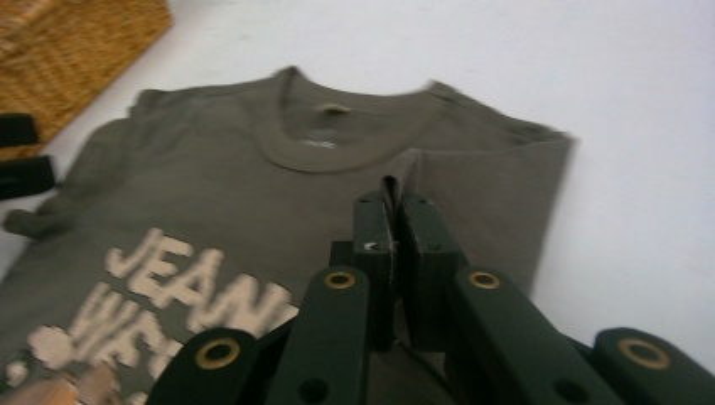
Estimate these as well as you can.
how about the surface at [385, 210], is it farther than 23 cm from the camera no
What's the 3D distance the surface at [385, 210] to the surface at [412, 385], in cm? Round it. around 6 cm
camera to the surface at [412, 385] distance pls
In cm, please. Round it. around 12 cm
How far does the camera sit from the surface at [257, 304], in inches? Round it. around 7 in
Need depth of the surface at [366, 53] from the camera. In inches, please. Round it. around 11 in
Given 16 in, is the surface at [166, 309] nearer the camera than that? yes
